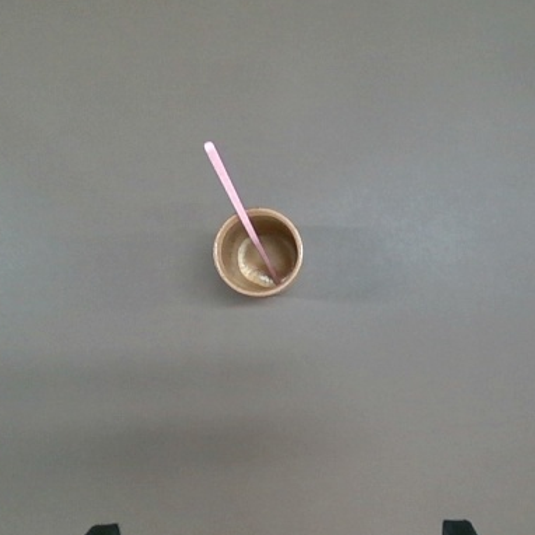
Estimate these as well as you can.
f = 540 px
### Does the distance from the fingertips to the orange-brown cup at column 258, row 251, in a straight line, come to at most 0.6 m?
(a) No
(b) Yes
(b) Yes

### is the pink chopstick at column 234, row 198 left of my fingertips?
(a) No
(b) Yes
(b) Yes

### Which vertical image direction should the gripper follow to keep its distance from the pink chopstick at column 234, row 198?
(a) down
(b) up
(a) down

